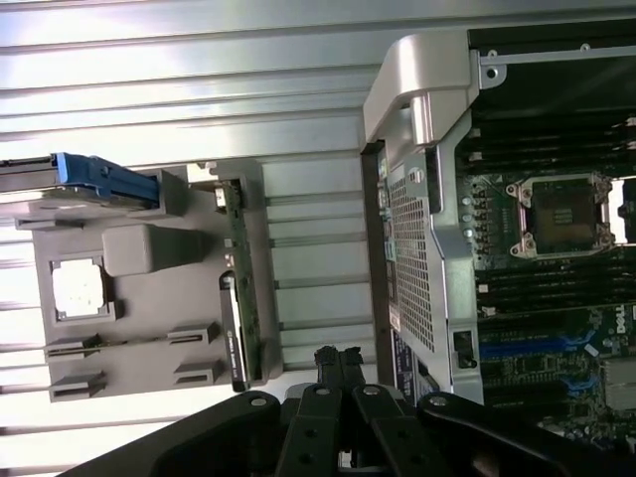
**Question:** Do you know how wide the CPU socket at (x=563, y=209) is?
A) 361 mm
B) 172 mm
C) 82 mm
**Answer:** C

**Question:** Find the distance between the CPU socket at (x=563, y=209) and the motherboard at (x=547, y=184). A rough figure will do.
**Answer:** 28 mm.

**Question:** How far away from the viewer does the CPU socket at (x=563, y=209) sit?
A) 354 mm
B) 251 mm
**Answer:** A

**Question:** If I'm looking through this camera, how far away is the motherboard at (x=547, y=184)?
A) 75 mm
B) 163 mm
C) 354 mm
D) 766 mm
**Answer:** C

